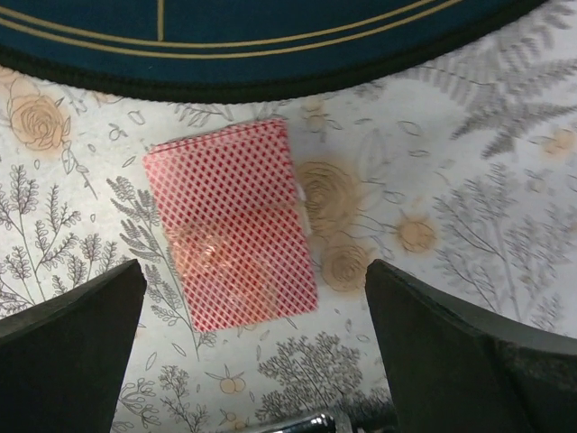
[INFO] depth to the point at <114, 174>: 7.4in
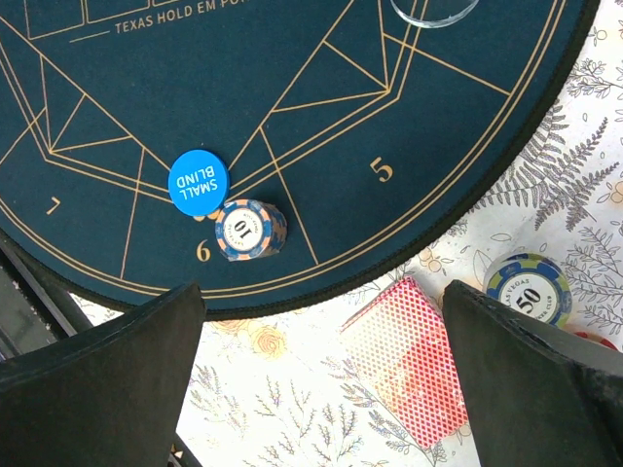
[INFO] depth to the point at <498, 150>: 10.4in
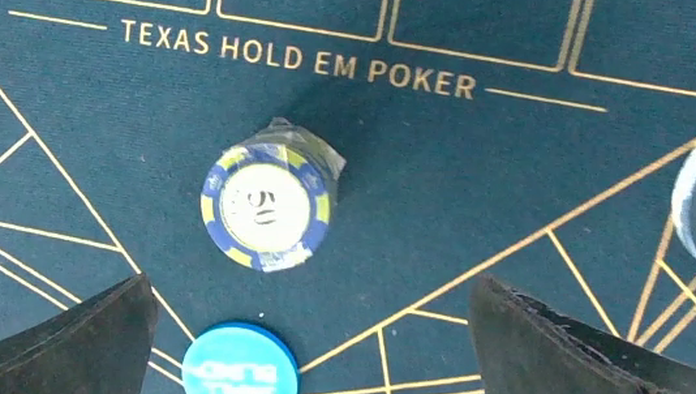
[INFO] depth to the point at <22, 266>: 9.3in
